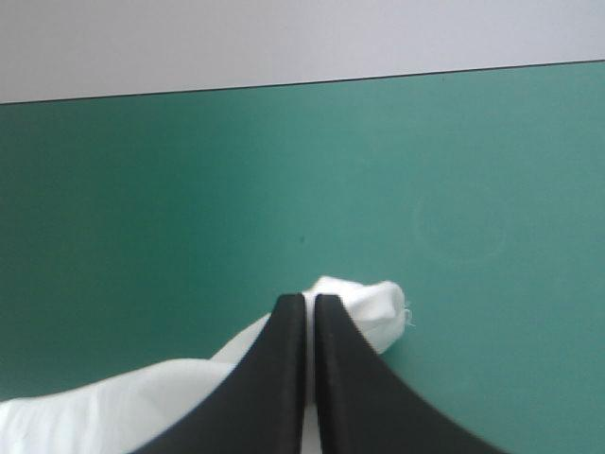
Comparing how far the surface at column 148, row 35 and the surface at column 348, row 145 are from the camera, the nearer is the surface at column 348, row 145.
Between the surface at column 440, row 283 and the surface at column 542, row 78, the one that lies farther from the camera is the surface at column 542, row 78.
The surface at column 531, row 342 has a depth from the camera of 27 cm.
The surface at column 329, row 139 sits 36 cm from the camera.
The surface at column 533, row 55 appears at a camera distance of 38 cm.
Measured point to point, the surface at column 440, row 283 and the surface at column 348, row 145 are 12 cm apart.
